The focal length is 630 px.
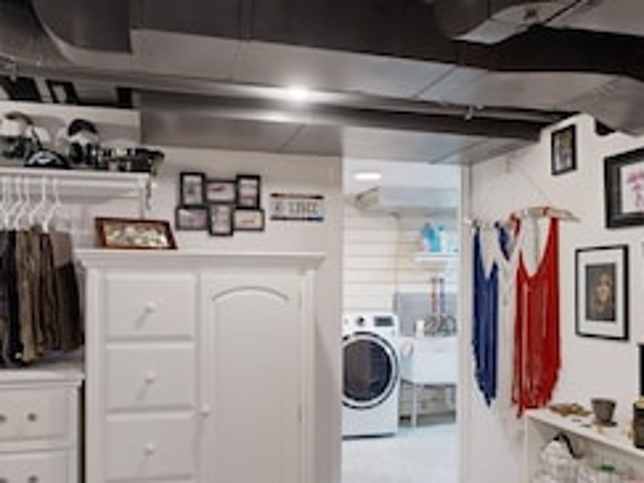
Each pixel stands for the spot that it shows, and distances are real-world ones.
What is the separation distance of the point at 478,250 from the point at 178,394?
6.72 ft

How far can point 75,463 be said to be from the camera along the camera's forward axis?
2.80 m

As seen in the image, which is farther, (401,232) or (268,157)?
(401,232)

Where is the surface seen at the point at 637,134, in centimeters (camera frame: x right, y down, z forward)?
(135, -45, 274)

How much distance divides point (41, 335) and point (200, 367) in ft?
2.48

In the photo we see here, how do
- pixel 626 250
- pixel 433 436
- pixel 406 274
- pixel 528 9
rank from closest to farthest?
1. pixel 528 9
2. pixel 626 250
3. pixel 433 436
4. pixel 406 274

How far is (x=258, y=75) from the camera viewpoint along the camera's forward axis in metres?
2.38

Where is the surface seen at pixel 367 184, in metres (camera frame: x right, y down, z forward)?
(0.39, -0.47, 5.45)

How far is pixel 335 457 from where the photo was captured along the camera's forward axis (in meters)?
3.75

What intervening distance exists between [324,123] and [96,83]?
1.07 m

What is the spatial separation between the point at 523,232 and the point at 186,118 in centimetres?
192

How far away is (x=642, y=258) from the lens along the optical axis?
270cm

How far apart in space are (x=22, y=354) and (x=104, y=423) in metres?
0.50

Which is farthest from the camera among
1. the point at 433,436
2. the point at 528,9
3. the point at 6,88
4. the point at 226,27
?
the point at 433,436

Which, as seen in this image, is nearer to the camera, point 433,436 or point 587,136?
point 587,136

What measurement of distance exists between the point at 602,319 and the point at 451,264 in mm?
3984

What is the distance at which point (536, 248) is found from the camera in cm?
344

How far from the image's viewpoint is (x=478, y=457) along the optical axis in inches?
153

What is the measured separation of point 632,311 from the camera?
9.02 feet

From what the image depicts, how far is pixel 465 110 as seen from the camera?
3.19 metres

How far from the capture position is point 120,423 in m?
2.85

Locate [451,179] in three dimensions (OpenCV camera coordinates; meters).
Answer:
(1.02, -0.47, 5.02)

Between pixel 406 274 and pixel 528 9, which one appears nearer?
pixel 528 9
